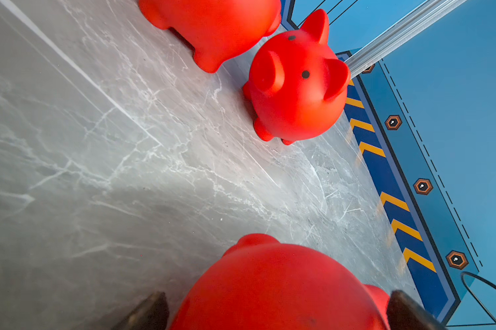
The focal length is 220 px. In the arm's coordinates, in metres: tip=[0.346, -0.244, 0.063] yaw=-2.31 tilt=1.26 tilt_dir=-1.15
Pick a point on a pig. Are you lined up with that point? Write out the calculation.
Pig: pixel (295, 88)
Where the gripper would land if it went straight down: (279, 303)
Error right in the image ≈ 0.020 m
Error up in the image ≈ 0.160 m
Image right, in the arm's axes = (cos(yaw), sin(yaw)) = (cos(-2.31), sin(-2.31)) = (-0.674, -0.739)
Image up, in the arm's axes = (-sin(yaw), cos(yaw)) = (0.739, -0.674)
Move = error right × image right + error up × image up = 0.020 × (-0.674, -0.739) + 0.160 × (0.739, -0.674) = (0.105, -0.123) m
Goal = tip + move = (0.346, -0.244) + (0.105, -0.123) = (0.451, -0.367) m
Length of the move = √(0.105² + (-0.123)²) = 0.162 m
Lined up (within 0.02 m)? 0.162 ≥ 0.02, so no
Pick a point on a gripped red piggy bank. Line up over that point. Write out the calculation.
Gripped red piggy bank: pixel (223, 15)
Where the gripper would land if it went straight down: (279, 303)
Error right in the image ≈ -0.052 m
Error up in the image ≈ 0.180 m
Image right, in the arm's axes = (cos(yaw), sin(yaw)) = (cos(-2.31), sin(-2.31)) = (-0.674, -0.739)
Image up, in the arm's axes = (-sin(yaw), cos(yaw)) = (0.739, -0.674)
Move = error right × image right + error up × image up = -0.052 × (-0.674, -0.739) + 0.180 × (0.739, -0.674) = (0.168, -0.083) m
Goal = tip + move = (0.346, -0.244) + (0.168, -0.083) = (0.514, -0.327) m
Length of the move = √(0.168² + (-0.083)²) = 0.187 m
Lined up already (within 0.02 m)? 0.187 ≥ 0.02, so no
